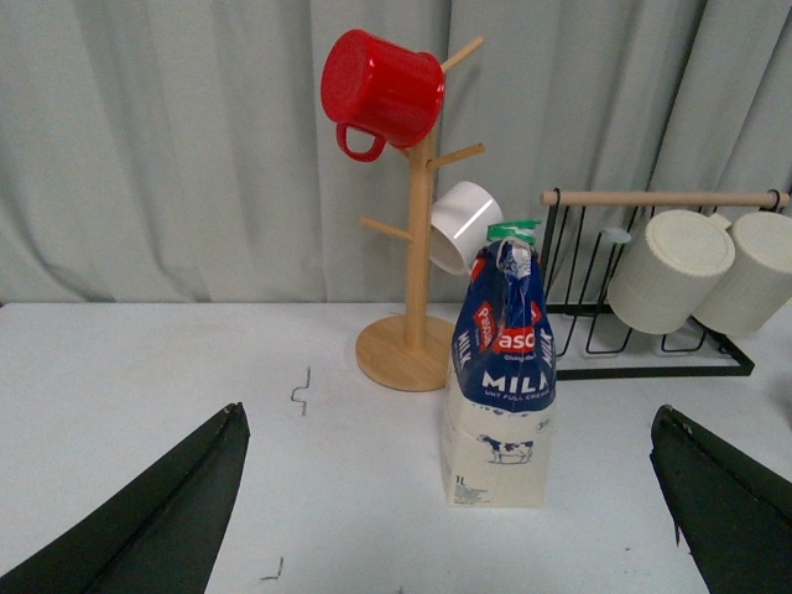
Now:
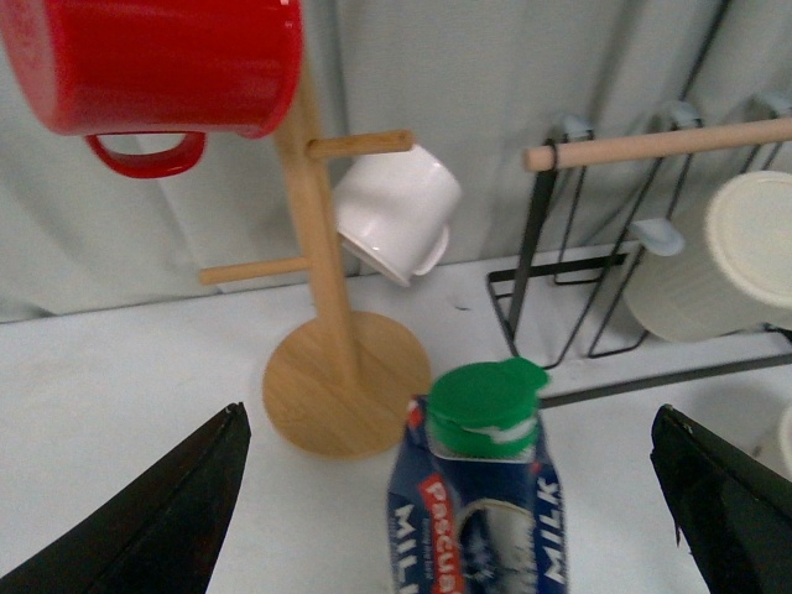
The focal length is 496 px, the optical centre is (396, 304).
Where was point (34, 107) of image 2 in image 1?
[331, 113]
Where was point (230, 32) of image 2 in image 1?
[417, 91]
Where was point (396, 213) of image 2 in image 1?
[464, 218]
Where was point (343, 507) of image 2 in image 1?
[407, 415]
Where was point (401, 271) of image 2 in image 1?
[466, 257]
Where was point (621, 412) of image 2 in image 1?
[610, 389]
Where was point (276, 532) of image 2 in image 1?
[361, 422]
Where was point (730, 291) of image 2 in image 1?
[661, 268]
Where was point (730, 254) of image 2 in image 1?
[659, 246]
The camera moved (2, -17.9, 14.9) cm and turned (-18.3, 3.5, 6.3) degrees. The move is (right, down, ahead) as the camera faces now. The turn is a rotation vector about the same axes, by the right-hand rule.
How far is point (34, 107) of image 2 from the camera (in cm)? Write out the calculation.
Same point in image 1: (331, 113)
Lens distortion: small
Corrected for the turn = (331, 113) rotated by (18.3, -3.5, -6.3) degrees = (248, -94)
Shift in x = 248 − 34 = 214 px
Pixels from centre = 248 − 396 = -148 px
Depth = (focal length × move right − pixels from centre × move ahead) / shift = (496 × 2 − (-148) × 14.9) / 214 = (992 − (-2205.2)) / 214 = 3197.2 / 214 = 14.9 cm
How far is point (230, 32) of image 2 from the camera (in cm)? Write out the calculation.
Same point in image 1: (417, 91)
Lens distortion: small
Corrected for the turn = (417, 91) rotated by (18.3, -3.5, -6.3) degrees = (349, -135)
Shift in y = -135 − 32 = -167 px
Pixels from centre = -135 − 304 = -439 px
Depth = (focal length × move down − pixels from centre × move ahead) / shift = (496 × (-17.9) − (-439) × 14.9) / (-167) = (-8878.4 − (-6541.1)) / (-167) = -2337.3 / (-167) = 14.0 cm
